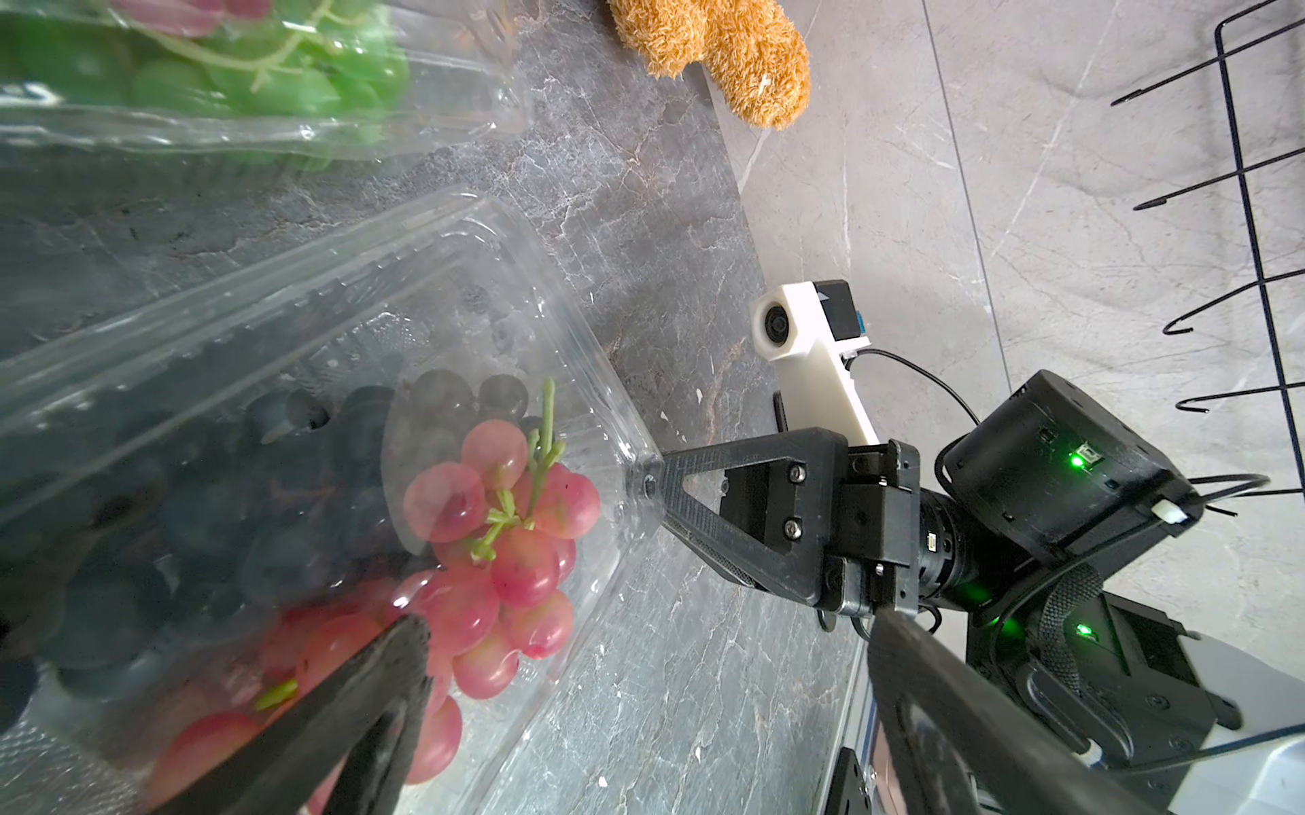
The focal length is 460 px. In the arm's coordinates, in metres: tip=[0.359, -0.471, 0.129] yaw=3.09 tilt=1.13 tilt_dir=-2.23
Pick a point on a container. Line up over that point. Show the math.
Container: pixel (187, 400)
Where the gripper would land: (491, 629)
Error right in the image ≈ -0.073 m
Error up in the image ≈ 0.056 m
Image right, in the arm's axes = (cos(yaw), sin(yaw)) = (cos(3.09), sin(3.09)) = (-0.999, 0.052)
Image up, in the arm's axes = (-sin(yaw), cos(yaw)) = (-0.052, -0.999)
Move = error right · image right + error up · image up = -0.073 · (-0.999, 0.052) + 0.056 · (-0.052, -0.999) = (0.070, -0.060) m
New position = tip + move = (0.359, -0.471) + (0.070, -0.060) = (0.429, -0.531) m
Distance to move = √(0.070² + (-0.060)²) = 0.092 m
Lined up before moving (within 0.02 m)? 0.092 ≥ 0.02, so no
